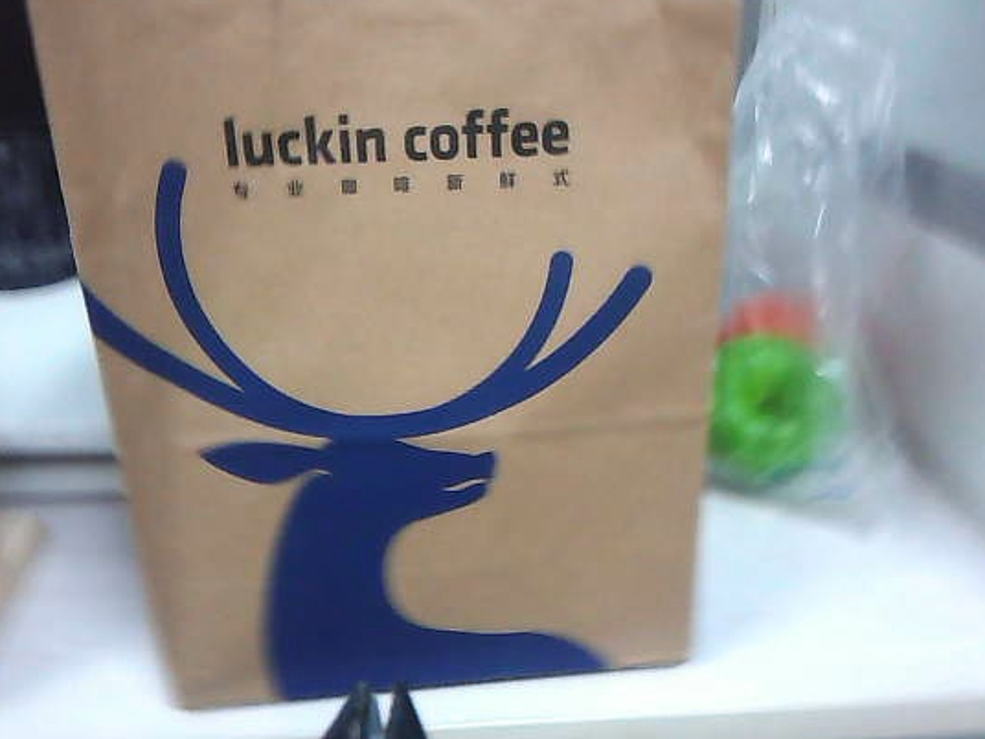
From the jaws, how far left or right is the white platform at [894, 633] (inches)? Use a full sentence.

With respect to the gripper tips, the lateral displacement of the white platform at [894, 633] is 7.7 inches to the right.

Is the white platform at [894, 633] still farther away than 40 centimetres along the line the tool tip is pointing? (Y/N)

N

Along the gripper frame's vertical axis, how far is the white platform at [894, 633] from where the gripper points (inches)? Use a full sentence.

The TCP, moving up or down in the gripper's frame to center on the white platform at [894, 633], needs to go 8.2 inches down.

